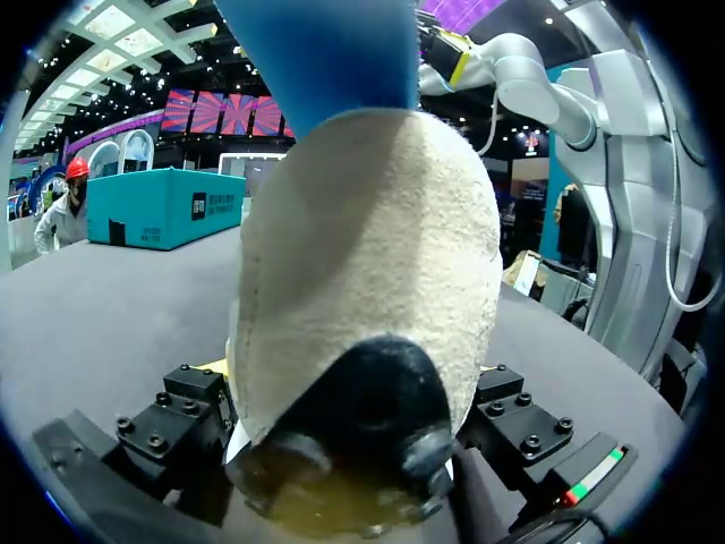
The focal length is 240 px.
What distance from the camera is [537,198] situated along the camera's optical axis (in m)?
2.749

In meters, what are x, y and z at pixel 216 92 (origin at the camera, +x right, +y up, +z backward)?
(-2.985, 3.883, -3.445)

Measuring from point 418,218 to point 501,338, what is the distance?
21.4 centimetres

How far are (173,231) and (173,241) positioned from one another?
18mm

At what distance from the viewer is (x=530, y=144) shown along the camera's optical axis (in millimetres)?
2975

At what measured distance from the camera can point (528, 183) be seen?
2967 millimetres

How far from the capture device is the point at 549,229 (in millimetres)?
1842

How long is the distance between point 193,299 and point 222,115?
5.550 meters

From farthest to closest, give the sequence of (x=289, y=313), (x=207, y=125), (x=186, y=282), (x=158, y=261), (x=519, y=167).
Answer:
1. (x=207, y=125)
2. (x=519, y=167)
3. (x=158, y=261)
4. (x=186, y=282)
5. (x=289, y=313)

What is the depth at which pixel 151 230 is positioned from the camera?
0.985 ft

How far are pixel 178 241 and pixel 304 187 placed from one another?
0.424 meters

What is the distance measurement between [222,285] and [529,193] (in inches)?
165.24

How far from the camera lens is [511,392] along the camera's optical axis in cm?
6.5

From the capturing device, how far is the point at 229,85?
3.471 m

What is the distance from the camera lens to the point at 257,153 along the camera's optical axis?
4.242 m

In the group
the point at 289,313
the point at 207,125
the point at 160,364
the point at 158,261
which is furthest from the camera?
the point at 207,125

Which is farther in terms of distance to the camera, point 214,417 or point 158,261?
point 158,261

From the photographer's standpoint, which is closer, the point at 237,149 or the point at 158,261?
the point at 158,261

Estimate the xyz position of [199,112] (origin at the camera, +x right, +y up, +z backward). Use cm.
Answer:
(-334.6, 343.4, -351.2)

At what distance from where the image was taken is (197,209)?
39.3 centimetres

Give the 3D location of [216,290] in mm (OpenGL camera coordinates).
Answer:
(-145, -20, -222)

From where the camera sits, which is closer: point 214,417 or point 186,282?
point 214,417

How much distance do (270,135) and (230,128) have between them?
920 mm
